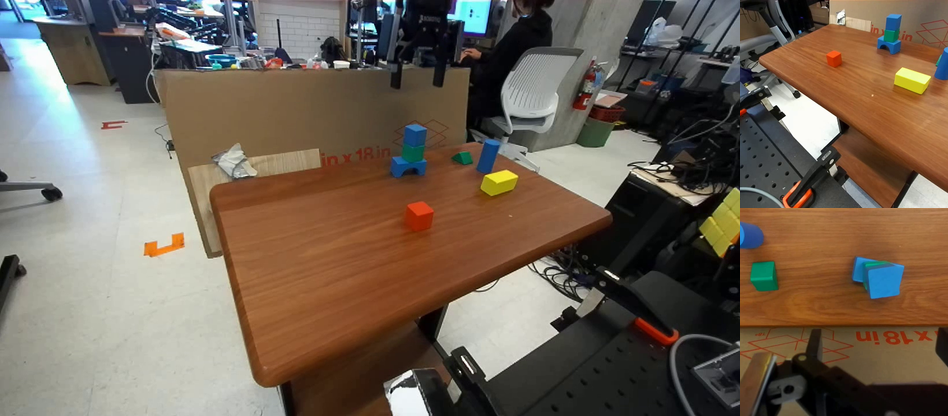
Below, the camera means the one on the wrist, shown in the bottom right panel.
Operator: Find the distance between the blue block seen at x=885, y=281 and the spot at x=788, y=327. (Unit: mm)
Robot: about 180 millimetres
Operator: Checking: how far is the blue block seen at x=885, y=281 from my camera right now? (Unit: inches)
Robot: about 8.5 inches
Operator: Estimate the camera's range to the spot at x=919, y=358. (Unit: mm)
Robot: about 282 millimetres
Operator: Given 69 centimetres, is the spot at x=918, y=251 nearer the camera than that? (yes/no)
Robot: yes
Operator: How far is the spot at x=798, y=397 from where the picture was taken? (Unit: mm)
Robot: about 114 millimetres
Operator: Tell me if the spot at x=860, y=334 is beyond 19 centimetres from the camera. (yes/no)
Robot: yes
